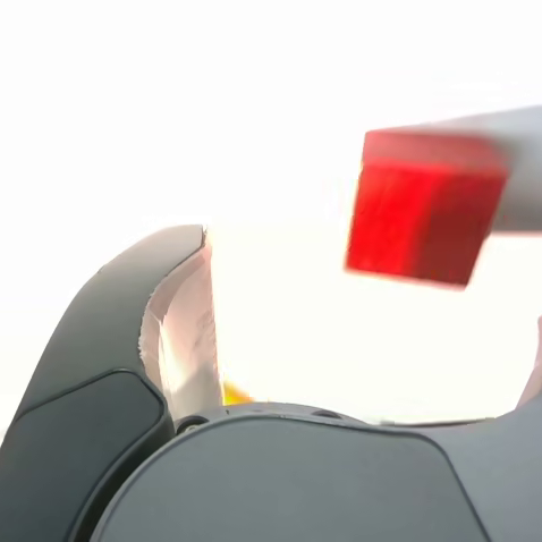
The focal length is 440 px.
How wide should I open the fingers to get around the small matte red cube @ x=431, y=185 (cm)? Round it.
4 cm
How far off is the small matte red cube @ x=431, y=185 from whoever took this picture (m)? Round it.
0.13 m
